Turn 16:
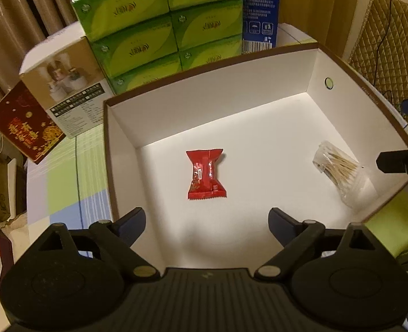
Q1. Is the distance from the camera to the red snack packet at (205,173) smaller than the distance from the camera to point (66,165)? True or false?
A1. true

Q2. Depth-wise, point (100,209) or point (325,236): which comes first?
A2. point (325,236)

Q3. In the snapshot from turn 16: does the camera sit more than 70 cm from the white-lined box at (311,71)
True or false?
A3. false

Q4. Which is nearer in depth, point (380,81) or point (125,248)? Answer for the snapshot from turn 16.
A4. point (125,248)

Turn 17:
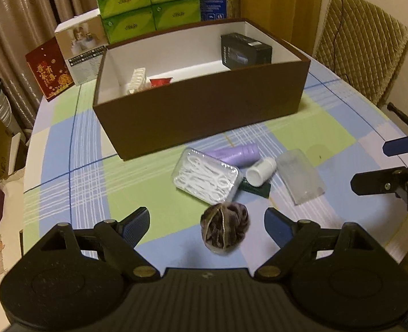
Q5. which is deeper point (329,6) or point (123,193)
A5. point (329,6)

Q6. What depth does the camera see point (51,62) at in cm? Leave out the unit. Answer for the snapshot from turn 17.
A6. 40.9

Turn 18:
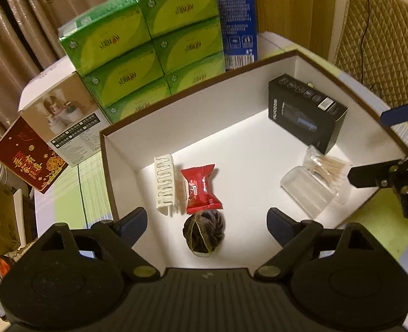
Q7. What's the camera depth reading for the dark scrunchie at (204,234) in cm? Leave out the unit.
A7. 23.7

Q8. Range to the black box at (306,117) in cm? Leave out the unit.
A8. 28.8

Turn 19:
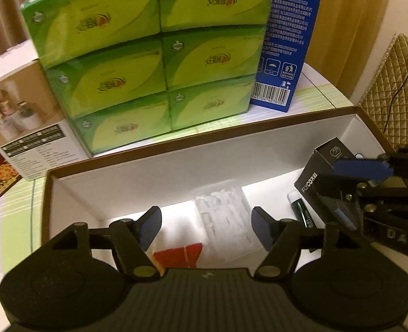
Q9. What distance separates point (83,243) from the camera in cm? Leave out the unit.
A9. 7.3

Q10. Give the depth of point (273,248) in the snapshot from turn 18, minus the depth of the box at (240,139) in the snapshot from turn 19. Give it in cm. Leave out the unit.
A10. 7.5

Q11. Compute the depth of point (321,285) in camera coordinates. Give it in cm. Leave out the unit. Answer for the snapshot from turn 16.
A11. 5.0

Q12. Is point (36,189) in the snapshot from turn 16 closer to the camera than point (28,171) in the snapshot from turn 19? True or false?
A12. false

